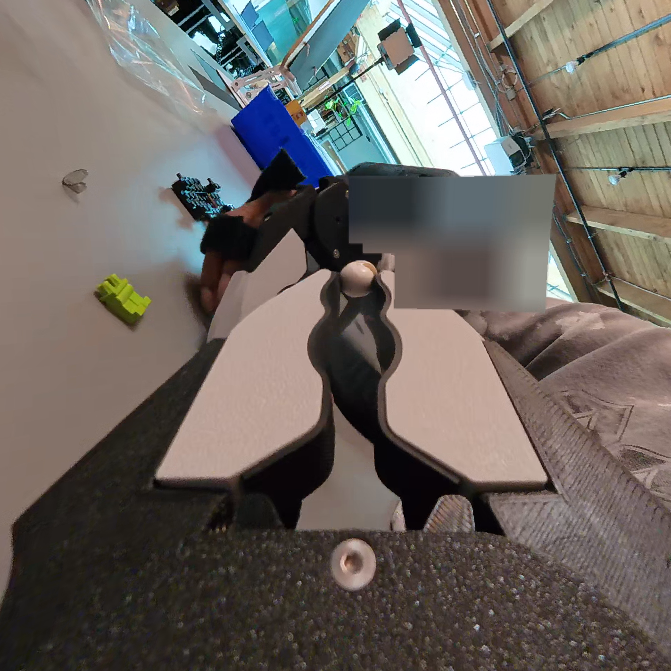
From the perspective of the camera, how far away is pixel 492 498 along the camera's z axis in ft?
0.205

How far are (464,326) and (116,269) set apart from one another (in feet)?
0.587

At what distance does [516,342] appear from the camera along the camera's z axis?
426mm

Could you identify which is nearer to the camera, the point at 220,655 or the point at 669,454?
the point at 220,655

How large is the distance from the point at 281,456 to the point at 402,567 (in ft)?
0.088

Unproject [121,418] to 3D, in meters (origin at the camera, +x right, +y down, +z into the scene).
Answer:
(-0.082, 0.031, 0.157)

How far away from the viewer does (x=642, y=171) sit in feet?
11.856

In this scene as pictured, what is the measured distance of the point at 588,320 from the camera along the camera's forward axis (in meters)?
0.398

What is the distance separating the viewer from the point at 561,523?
2.30 inches

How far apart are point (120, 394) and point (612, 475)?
16.5 cm

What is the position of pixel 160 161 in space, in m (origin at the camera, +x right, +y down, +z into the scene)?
(-0.146, -0.149, 0.318)

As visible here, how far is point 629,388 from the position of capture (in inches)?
13.21

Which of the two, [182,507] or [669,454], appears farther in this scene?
[669,454]

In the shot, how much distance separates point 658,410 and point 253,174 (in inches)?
24.39

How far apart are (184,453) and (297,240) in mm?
183

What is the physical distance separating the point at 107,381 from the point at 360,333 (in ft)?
1.380

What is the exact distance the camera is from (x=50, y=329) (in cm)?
14.9

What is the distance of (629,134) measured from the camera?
345.9cm

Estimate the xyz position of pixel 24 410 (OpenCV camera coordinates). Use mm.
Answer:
(-96, 22, 128)

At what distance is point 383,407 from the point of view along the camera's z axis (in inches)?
3.05

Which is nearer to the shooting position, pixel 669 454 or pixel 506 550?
pixel 506 550
